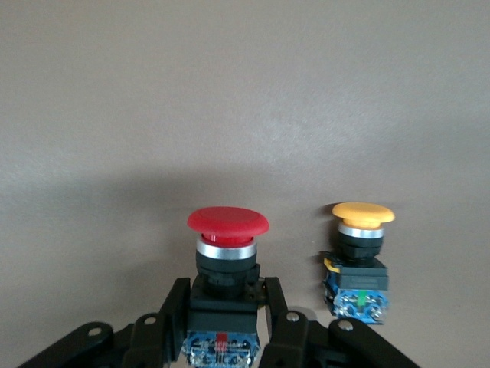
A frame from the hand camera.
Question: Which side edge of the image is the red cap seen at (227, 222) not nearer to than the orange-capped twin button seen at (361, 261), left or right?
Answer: right

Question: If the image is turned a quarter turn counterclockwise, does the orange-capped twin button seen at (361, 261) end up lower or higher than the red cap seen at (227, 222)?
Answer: higher

